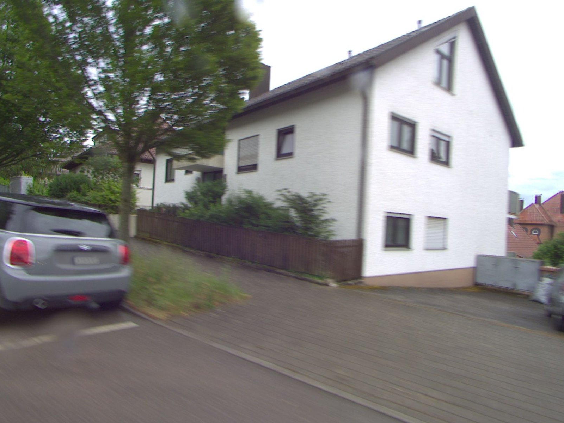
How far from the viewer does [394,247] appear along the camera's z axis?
10081mm

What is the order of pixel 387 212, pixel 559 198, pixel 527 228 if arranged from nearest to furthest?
pixel 387 212 → pixel 527 228 → pixel 559 198

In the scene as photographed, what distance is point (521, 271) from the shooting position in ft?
40.8

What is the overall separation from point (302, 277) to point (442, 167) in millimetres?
6494

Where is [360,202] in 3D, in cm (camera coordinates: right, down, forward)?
(204, -22, 914)

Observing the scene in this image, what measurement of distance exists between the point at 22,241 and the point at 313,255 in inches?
238

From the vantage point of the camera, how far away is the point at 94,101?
6384 mm

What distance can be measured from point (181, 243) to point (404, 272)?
682 cm

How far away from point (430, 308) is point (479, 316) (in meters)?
1.23

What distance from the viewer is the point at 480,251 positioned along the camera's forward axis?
45.1 ft

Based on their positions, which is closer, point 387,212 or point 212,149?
point 212,149

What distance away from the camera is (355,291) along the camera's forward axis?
7.97 metres

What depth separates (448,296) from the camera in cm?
1018

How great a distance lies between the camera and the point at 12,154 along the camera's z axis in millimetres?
10945

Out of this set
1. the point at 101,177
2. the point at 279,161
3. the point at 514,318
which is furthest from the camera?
the point at 101,177

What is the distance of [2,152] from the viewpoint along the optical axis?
35.1 ft

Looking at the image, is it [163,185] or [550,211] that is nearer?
[163,185]

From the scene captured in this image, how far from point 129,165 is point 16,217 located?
329 centimetres

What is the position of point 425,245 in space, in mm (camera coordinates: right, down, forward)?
(4534, 1037, 11124)

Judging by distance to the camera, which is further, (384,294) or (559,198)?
(559,198)

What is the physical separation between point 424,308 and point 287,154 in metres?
6.65

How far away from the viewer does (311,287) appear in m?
7.82

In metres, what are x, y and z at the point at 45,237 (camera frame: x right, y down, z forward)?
(-2.68, 0.29, 3.86)
